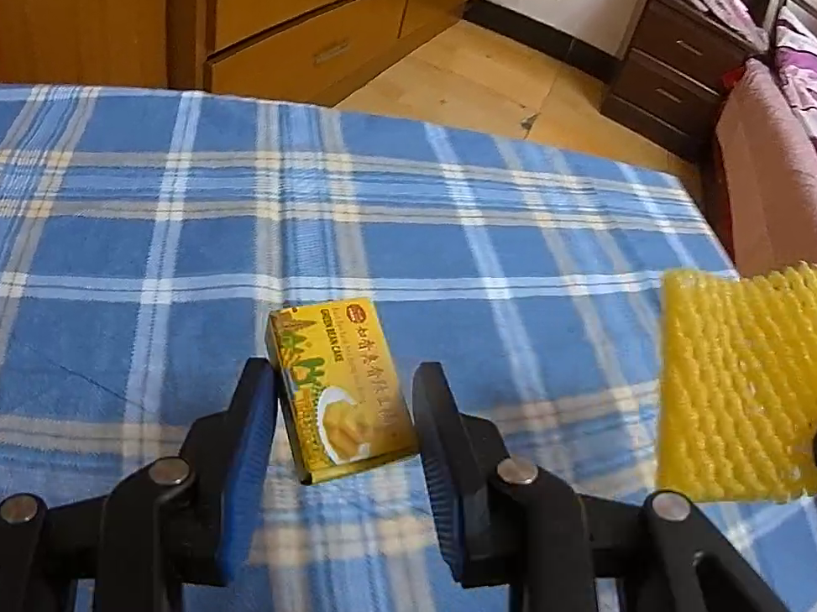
The way the blue plaid cloth at x=51, y=279 must go, vertically in the frame, to land at the dark nightstand at x=667, y=90 is up.
Horizontal move in the image needed to bring the small yellow cardboard cake box at x=345, y=412 to the dark nightstand at x=667, y=90: right.
In this photo, the way the dark nightstand at x=667, y=90 must go, left or right, to reach the blue plaid cloth at x=51, y=279 is left.
